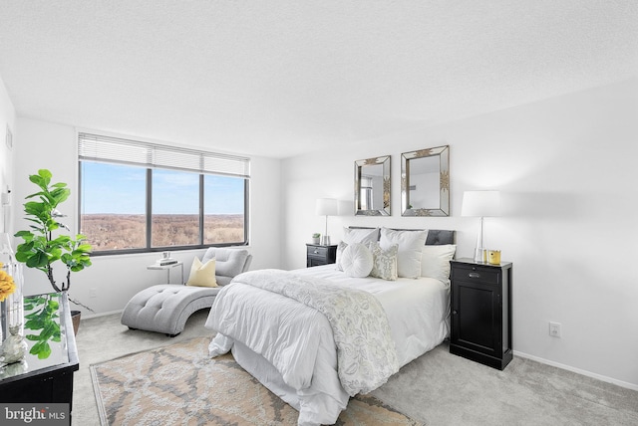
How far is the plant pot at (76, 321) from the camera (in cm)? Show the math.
Edges: (74, 310), (75, 336)
True span ~ 26.7 cm
Apparent span = sqrt((75 - 74)**2 + (336 - 310)**2) = 26 px
Focal length ~ 320 px
Depth = focal length * true span / apparent span = 320 * 26.7 / 26 = 328.6 cm
